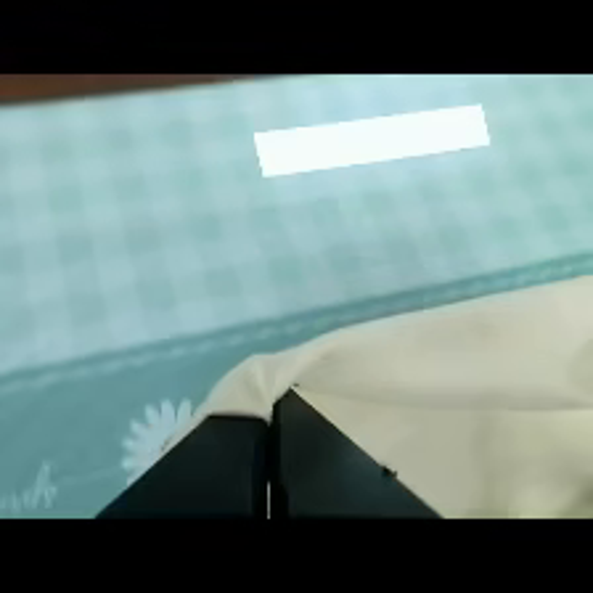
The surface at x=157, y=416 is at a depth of 664 mm.
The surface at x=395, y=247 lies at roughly 806 mm from the camera.
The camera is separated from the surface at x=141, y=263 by 739 mm.
